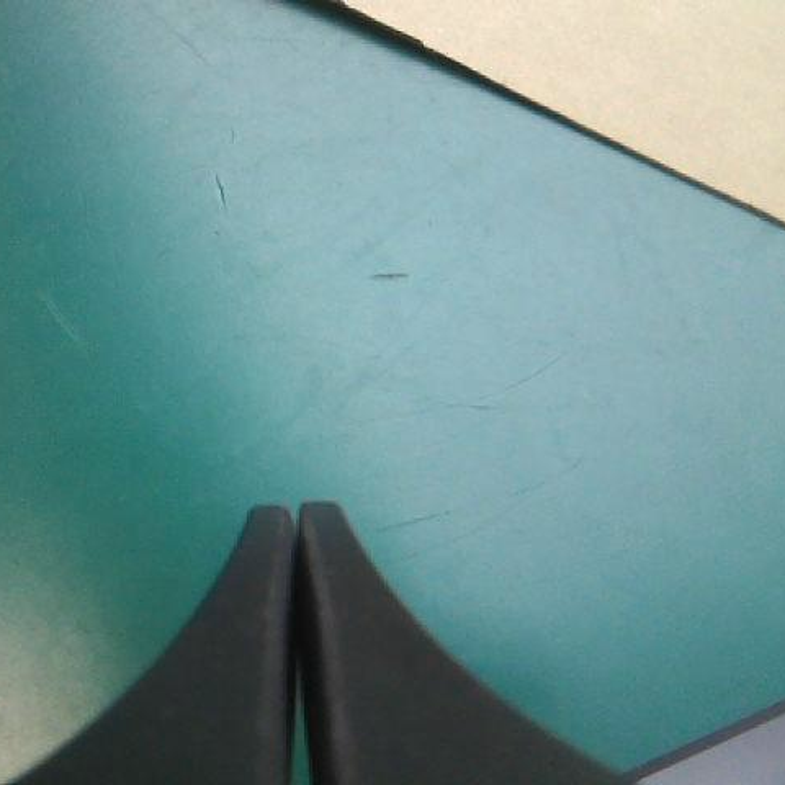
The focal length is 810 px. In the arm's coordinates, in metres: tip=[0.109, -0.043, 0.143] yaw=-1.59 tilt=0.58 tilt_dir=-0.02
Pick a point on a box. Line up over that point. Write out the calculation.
Box: at (623, 66)
Where the gripper would land: (299, 551)
Error right in the picture ≈ 0.094 m
Error up in the picture ≈ 0.127 m
Picture right, in the arm's axes = (cos(yaw), sin(yaw)) = (cos(-1.59), sin(-1.59)) = (-0.019, -1.000)
Picture up, in the arm's axes = (-sin(yaw), cos(yaw)) = (1.000, -0.019)
Move = error right × picture right + error up × picture up = 0.094 × (-0.019, -1.000) + 0.127 × (1.000, -0.019) = (0.125, -0.096) m
Target = tip + move = (0.109, -0.043) + (0.125, -0.096) = (0.234, -0.139) m
Length of the move = √(0.125² + (-0.096)²) = 0.158 m
Lined up to begin with (within 0.02 m)? 0.158 ≥ 0.02, so no
